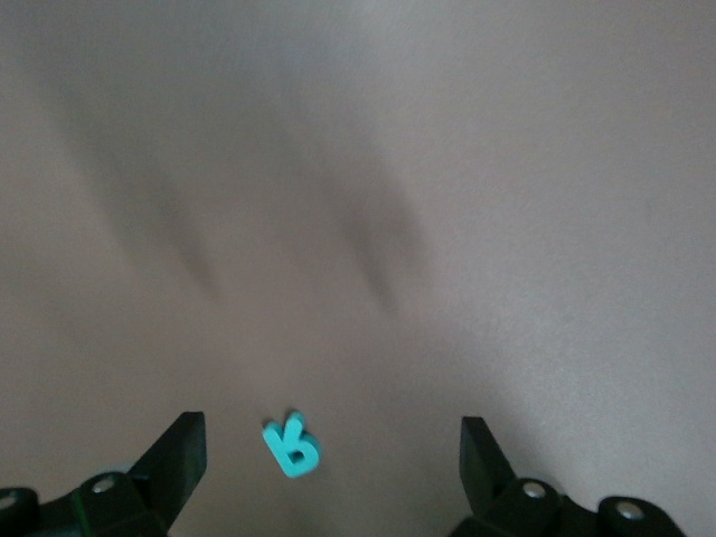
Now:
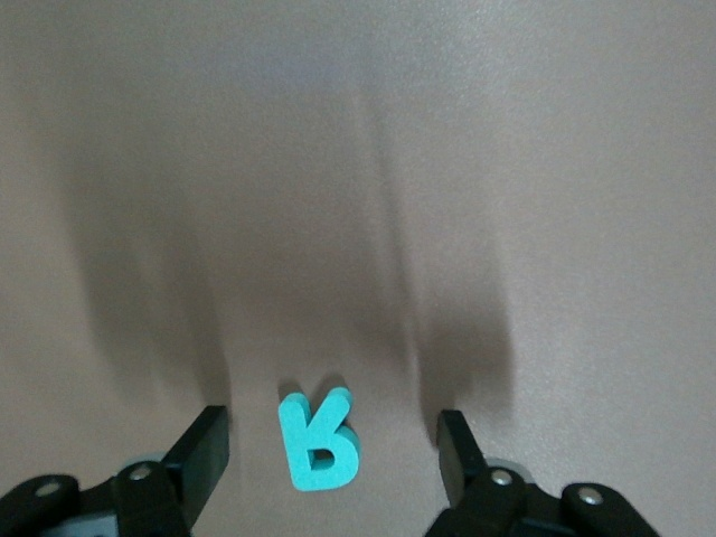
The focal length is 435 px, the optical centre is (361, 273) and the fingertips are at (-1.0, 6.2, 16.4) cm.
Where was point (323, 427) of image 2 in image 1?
[292, 439]
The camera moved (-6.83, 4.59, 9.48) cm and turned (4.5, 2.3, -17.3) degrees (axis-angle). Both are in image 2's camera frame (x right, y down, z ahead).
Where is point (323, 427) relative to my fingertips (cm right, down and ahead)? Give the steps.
Match in image 1: (292, 439)
Lens distortion: small
Corrected for the turn = (292, 439) rotated by (-4.5, -2.3, 17.3) degrees = (218, 448)
Parallax in x = 218 - 323 = -105 px
Pixels from centre = 218 - 361 = -143 px
Depth = (focal length × move right - pixels from centre × move ahead) / parallax = (435 × (-6.83) - (-143) × 9.48) / (-105) = (-2971.05 - (-1355.64)) / (-105) = -1615.41 / (-105) = 15.4 cm
Right of the camera = (x - centre x) × depth / focal length = (323 - 361) × 15.4 / 435 = -1.3 cm
Down from the camera = (y - centre y) × depth / focal length = (427 - 273) × 15.4 / 435 = 5.5 cm
Offset = (right, down, depth) - fingertips = (-1.3, 5.5, 15.4) - (-1.0, 6.2, 16.4) = (-0.3, -0.7, -1.0) cm
Between the fingers? yes
